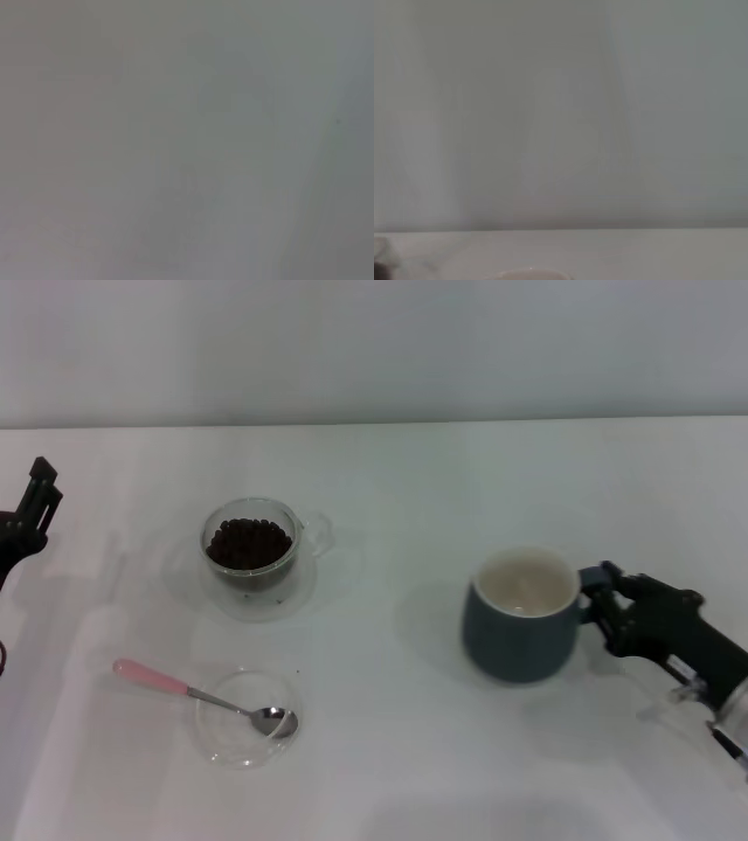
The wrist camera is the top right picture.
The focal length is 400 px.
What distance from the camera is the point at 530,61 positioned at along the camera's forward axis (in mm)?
496

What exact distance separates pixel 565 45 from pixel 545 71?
0.041m

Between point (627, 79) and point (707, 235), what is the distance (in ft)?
0.657

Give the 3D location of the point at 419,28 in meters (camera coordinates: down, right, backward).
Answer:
(-0.147, -0.186, -0.536)

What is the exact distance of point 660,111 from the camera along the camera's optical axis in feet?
1.518

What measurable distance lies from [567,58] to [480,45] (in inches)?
4.61

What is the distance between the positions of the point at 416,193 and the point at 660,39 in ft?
1.373

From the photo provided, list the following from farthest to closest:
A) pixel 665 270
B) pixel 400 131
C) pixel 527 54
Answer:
pixel 400 131
pixel 527 54
pixel 665 270

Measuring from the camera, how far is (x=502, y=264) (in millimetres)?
490

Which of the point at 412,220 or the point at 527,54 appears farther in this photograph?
the point at 412,220

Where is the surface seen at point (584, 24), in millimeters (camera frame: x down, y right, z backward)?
(-134, 27, -465)

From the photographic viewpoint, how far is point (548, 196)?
1.824 feet

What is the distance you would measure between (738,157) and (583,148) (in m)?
0.178

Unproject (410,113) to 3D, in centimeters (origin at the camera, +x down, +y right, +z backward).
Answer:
(-3.7, -21.5, -58.0)

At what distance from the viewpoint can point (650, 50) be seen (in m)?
0.451

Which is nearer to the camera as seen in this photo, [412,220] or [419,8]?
[419,8]

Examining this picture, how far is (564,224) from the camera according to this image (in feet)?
1.844

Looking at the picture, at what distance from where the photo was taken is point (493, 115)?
21.43 inches

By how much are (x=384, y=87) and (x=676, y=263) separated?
45.2 centimetres

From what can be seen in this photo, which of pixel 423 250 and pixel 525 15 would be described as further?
pixel 423 250

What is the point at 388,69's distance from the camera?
569 mm

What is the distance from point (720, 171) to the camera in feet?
1.505

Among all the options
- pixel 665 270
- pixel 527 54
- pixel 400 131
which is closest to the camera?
pixel 665 270
